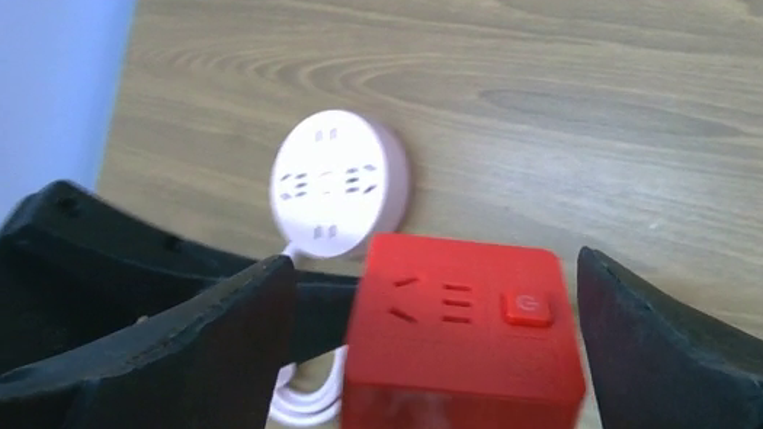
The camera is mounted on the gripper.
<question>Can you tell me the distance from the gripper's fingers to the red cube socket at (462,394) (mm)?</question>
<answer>The red cube socket at (462,394) is 34mm away.</answer>
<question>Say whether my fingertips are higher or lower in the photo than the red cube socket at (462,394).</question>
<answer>The fingertips are higher in the photo.</answer>
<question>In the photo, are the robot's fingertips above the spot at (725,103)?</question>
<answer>No.</answer>
